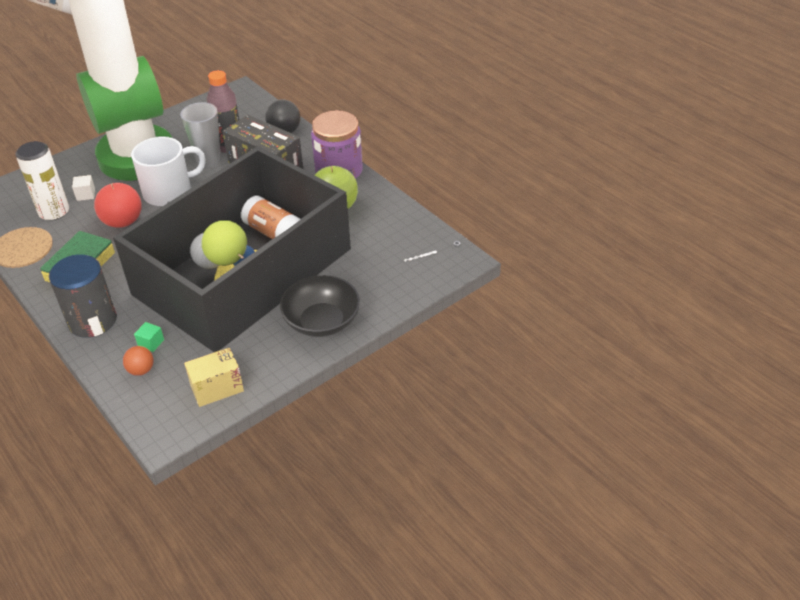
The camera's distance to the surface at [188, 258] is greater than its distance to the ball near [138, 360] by 0.7 ft.
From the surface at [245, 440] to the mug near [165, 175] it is 3.0 ft.
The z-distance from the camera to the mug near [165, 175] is 5.2 ft.
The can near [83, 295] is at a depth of 4.4 ft.
